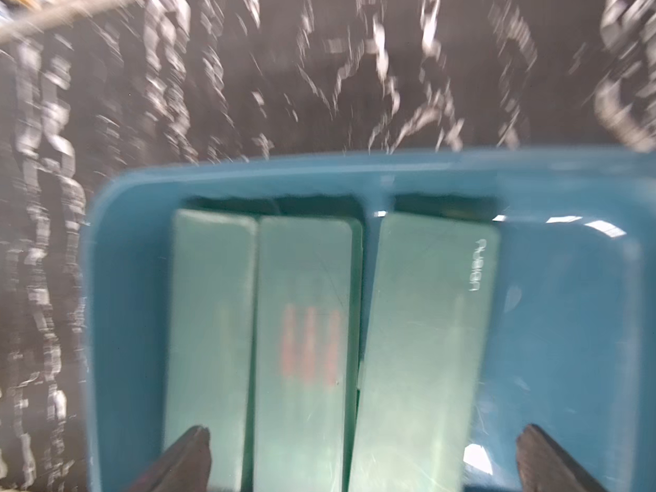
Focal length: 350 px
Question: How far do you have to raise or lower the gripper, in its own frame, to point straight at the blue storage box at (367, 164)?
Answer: 4.2 centimetres up

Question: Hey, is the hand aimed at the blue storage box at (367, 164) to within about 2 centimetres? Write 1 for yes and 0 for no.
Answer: 0

